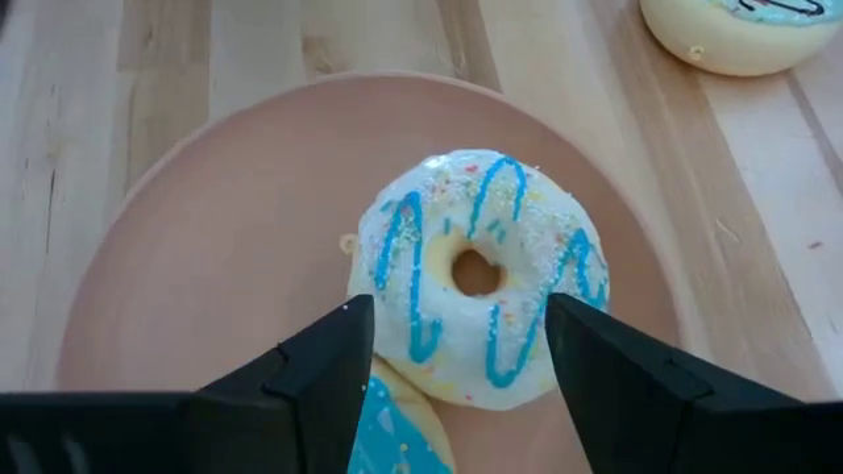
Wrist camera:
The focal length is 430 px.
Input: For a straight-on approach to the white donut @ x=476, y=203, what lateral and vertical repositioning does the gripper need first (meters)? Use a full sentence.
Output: The horizontal and vertical correction to target the white donut @ x=476, y=203 is 0.005 meters right and 0.023 meters up.
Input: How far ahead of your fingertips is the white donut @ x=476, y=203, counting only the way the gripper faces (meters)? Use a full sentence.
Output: In the pointing direction, the distance still to close between the jaws and the white donut @ x=476, y=203 is 0.027 meters.
